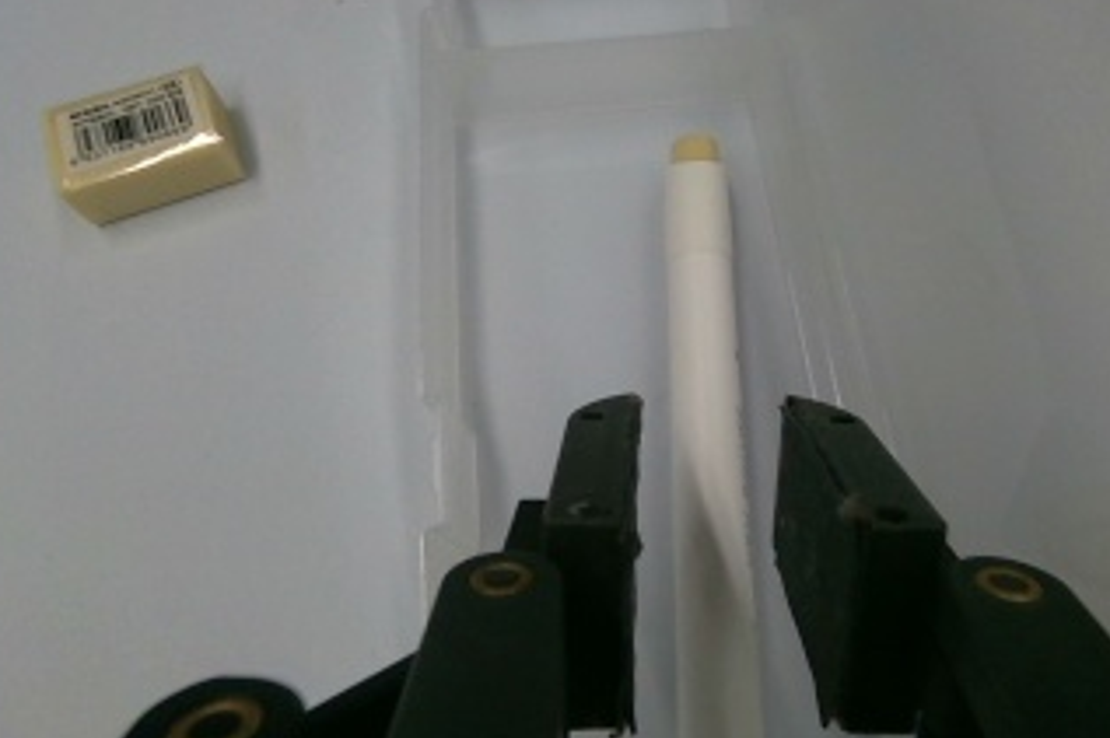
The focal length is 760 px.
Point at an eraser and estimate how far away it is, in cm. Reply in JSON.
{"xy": [145, 141], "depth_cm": 15.2}
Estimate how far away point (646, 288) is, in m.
0.155
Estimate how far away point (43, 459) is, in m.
0.141
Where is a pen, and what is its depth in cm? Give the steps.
Position in the image: (709, 334)
Edges: (678, 479), (744, 476)
Size in the image = √((744 - 678)² + (479 - 476)²) = 66 px
Physical size ≈ 1.1 cm
Depth = focal length × physical size / size in the image = 760 × 1.1 / 66 = 12.7 cm
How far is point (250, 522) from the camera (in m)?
0.137
